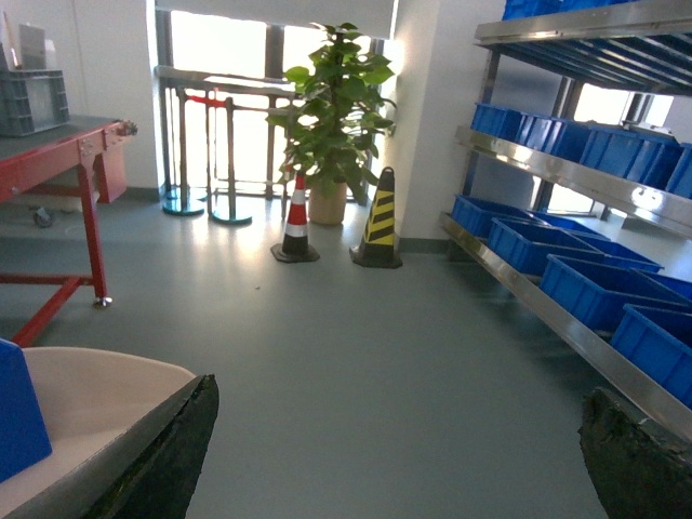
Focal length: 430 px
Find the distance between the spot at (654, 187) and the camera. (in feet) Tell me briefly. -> Around 4.7 feet.
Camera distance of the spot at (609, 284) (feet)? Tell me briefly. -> Approximately 6.6 feet.
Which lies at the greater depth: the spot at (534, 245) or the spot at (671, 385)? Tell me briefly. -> The spot at (534, 245) lies farther out.
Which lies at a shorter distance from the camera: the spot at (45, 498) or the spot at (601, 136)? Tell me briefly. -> Looks like the spot at (45, 498).
